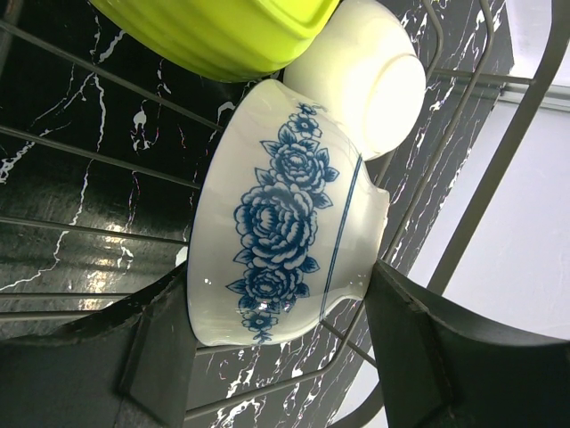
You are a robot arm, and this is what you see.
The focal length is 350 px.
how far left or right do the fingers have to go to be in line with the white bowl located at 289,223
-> right by 0.2 cm
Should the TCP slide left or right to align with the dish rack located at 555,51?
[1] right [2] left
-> [1]
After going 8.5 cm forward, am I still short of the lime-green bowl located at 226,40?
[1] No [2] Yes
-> [1]
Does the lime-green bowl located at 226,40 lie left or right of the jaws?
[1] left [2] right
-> [1]
